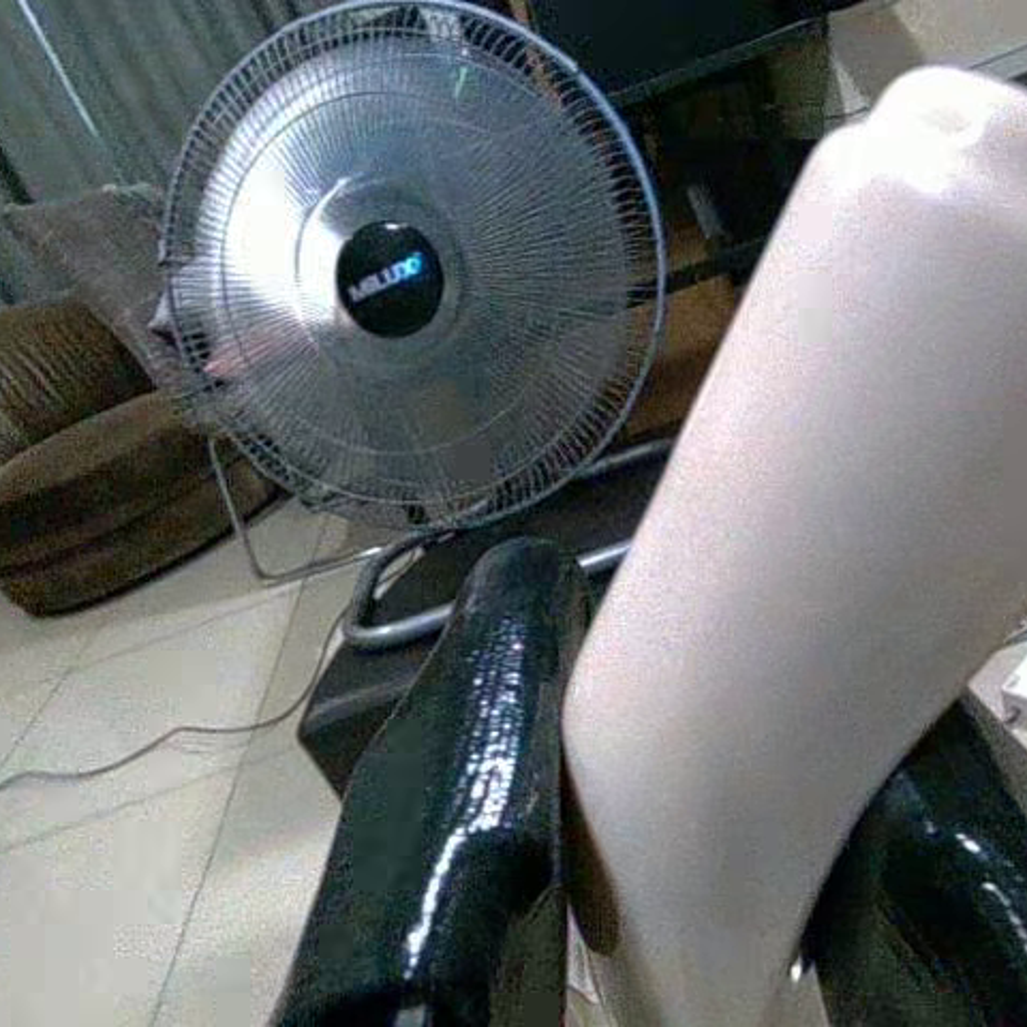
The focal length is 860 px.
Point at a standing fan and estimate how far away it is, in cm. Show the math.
Location: (411, 289)
Opposite edges: (163, 264), (662, 264)
Size in pixels = 662 - 163 = 499 px
Real size ≈ 44.3 cm
Depth = focal length * real size / size in pixels = 860 * 44.3 / 499 = 76.3 cm
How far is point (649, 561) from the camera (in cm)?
6.2
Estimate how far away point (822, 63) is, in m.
0.963
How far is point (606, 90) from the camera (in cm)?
93.6
